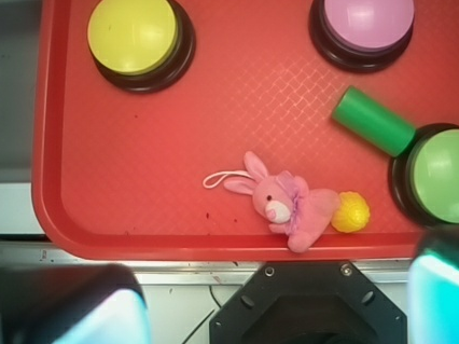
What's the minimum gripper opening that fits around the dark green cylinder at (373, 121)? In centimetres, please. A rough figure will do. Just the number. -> 3
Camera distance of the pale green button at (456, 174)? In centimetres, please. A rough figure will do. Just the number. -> 26
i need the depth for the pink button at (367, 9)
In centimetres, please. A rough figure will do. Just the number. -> 27
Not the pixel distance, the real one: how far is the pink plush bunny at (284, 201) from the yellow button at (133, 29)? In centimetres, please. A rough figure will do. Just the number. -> 18
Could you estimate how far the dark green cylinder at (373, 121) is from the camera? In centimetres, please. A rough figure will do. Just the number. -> 27
